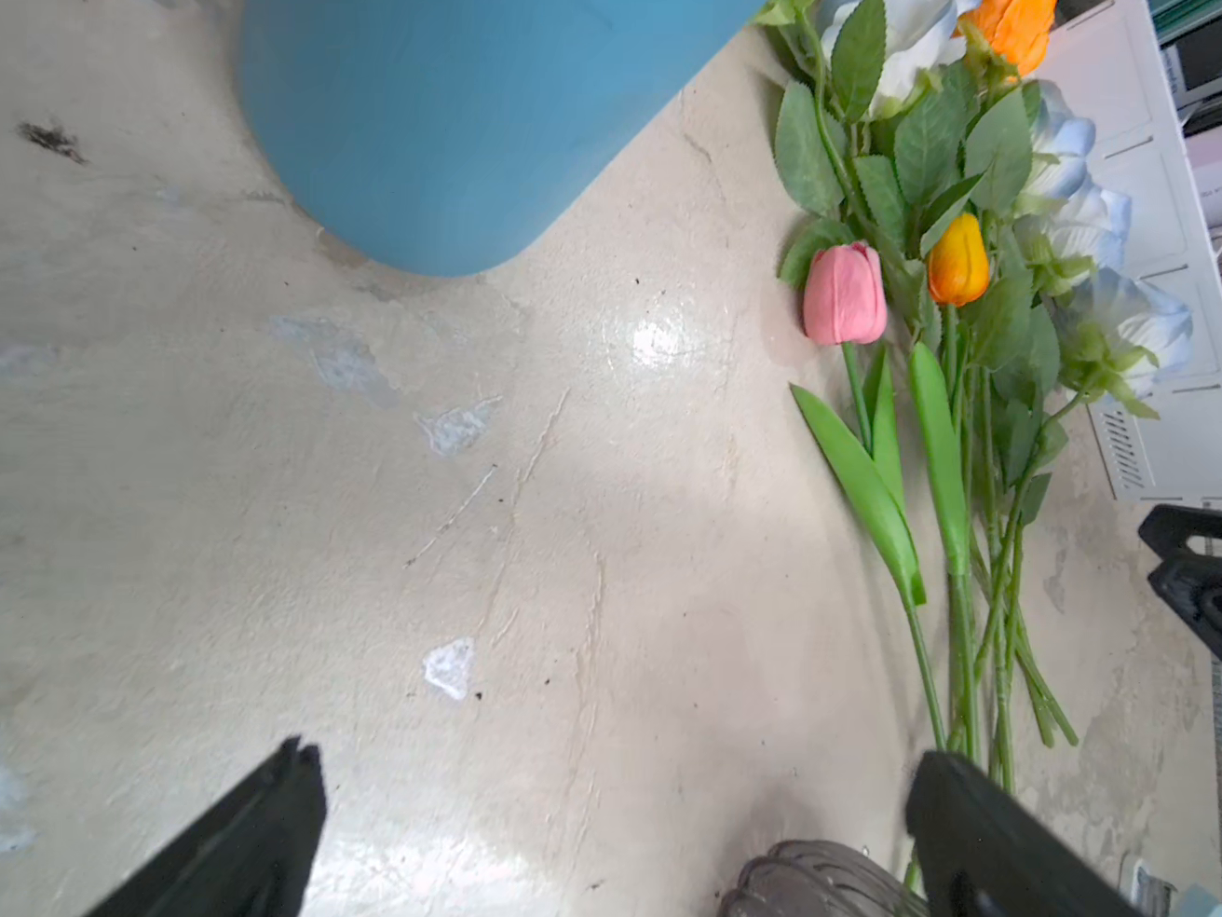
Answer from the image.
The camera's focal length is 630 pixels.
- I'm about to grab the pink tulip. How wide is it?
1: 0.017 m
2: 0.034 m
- 2: 0.034 m
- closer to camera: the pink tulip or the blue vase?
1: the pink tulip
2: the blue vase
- 2: the blue vase
